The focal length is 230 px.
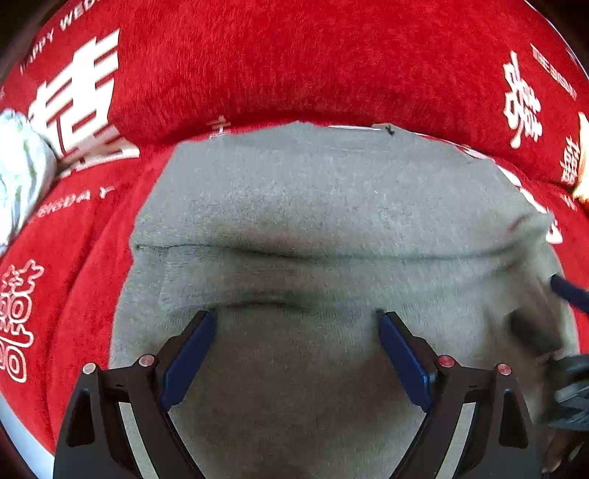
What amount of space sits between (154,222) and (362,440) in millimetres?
182

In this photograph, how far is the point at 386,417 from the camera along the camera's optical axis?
8.3 centimetres

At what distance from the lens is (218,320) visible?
113 millimetres

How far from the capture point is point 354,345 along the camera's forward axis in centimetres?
10.6

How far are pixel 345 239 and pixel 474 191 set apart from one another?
6.84 inches

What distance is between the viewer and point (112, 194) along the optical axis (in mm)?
244

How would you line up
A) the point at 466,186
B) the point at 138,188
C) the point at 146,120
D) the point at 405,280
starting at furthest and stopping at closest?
the point at 146,120 > the point at 138,188 > the point at 466,186 > the point at 405,280

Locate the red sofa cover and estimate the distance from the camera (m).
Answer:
(295, 66), 0.210 m

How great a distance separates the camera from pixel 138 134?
27.2cm

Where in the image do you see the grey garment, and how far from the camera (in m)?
[331, 206], 0.152 m

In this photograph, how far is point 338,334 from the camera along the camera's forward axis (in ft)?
0.360

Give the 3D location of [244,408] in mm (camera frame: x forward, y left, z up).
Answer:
(87, 25, -74)

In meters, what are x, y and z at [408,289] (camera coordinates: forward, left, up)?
(0.124, -0.067, -0.022)

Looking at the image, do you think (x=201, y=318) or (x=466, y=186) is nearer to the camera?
(x=201, y=318)

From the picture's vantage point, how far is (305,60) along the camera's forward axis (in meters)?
0.204

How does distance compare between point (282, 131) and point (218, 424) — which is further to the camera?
point (282, 131)

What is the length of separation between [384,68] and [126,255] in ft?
1.160

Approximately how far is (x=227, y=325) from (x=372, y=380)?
0.080m

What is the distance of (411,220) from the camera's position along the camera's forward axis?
0.143 meters
